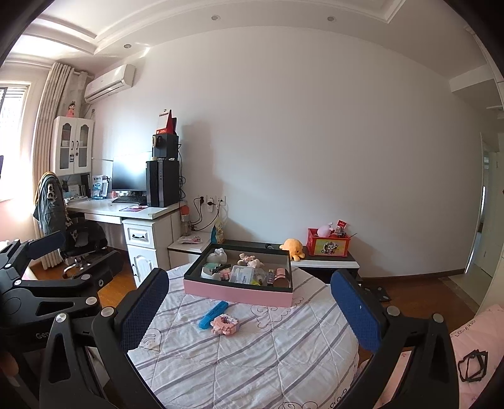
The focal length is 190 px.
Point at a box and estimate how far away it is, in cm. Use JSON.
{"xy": [266, 296], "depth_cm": 44.7}
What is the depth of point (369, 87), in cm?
128.6
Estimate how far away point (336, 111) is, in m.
1.404
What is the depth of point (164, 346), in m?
0.291
